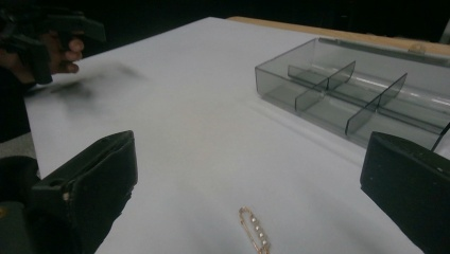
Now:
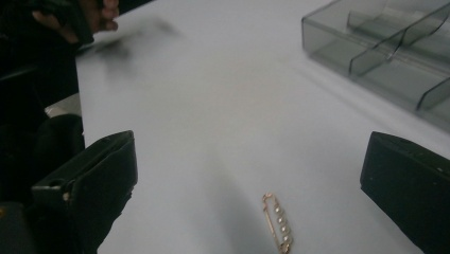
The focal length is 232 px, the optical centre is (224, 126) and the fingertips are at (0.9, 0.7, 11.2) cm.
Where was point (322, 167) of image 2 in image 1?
[285, 182]
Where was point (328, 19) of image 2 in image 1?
[274, 69]
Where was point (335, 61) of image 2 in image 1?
[283, 101]
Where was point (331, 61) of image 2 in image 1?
[280, 101]
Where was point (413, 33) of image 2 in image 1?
[334, 81]
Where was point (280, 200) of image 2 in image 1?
[254, 212]
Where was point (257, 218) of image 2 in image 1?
[234, 230]
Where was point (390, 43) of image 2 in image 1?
[320, 87]
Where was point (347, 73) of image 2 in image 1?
[293, 109]
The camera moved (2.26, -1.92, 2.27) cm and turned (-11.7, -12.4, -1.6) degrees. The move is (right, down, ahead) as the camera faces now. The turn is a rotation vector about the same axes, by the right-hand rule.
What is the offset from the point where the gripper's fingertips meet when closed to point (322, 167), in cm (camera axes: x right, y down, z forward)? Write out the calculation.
Match in image 1: (285, 182)
Lens distortion: small
With the camera's turn undone = (285, 182) rotated by (11.7, 12.4, 1.6) degrees = (339, 138)
Disparity in y = 138 - 167 = -29 px
Pixels from centre = 138 - 126 = 12 px
Depth = (focal length × move down - pixels from centre × move ahead) / disparity = (232 × (-1.92) - 12 × 2.27) / (-29) = (-445.44 - 27.24) / (-29) = -472.68 / (-29) = 16.3 cm
Right of the camera = (x - centre x) × depth / focal length = (322 - 224) × 16.3 / 232 = 6.9 cm
Down from the camera = (y - centre y) × depth / focal length = (167 - 126) × 16.3 / 232 = 2.9 cm
From the fingertips = (right, down, depth) - fingertips = (6.9, 2.9, 16.3) - (0.9, 0.7, 11.2) = (6.0, 2.2, 5.1) cm
If I closed now, would that point be between the fingertips? no
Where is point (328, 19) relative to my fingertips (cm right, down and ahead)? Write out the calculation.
Match in image 1: (274, 69)
Lens distortion: small
With the camera's turn undone = (274, 69) rotated by (11.7, 12.4, 1.6) degrees = (339, 11)
Disparity in x = 339 - 328 = 11 px
Pixels from centre = 339 - 224 = 115 px
Depth = (focal length × move right - pixels from centre × move ahead) / disparity = (232 × 2.26 - 115 × 2.27) / 11 = (524.32 - 261.05) / 11 = 263.27 / 11 = 23.9 cm
Right of the camera ≈ 10.8 cm
Down from the camera ≈ -11.2 cm
From the fingertips = (right, down, depth) - fingertips = (10.8, -11.2, 23.9) - (0.9, 0.7, 11.2) = (9.9, -11.9, 12.7) cm
If I closed now, would that point be between the fingertips? no
